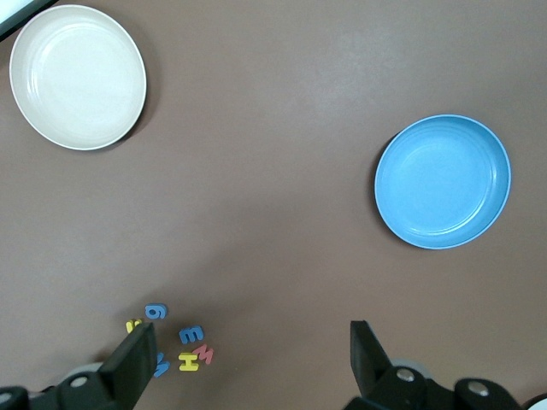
Could you estimate how far the point at x=132, y=372 is from the camera?
A. 25 centimeters
B. 12 centimeters
Answer: B.
Could you estimate how far the blue plate at x=441, y=182 is from the camera?
A. 50 centimeters
B. 24 centimeters
Answer: A.
Could you estimate how far the point at x=269, y=213 is from the camera?
A. 52 centimeters
B. 247 centimeters
C. 113 centimeters
D. 540 centimeters
Answer: A.
Could you estimate how far the point at x=410, y=278 is from the camera?
A. 25 centimeters
B. 111 centimeters
C. 53 centimeters
Answer: C.
Could you estimate how far the point at x=173, y=363 is from the camera?
A. 57 centimeters
B. 94 centimeters
Answer: A.
Could you estimate how far the point at x=152, y=161 is from the camera?
A. 51 centimeters
B. 227 centimeters
C. 108 centimeters
D. 24 centimeters
Answer: A.
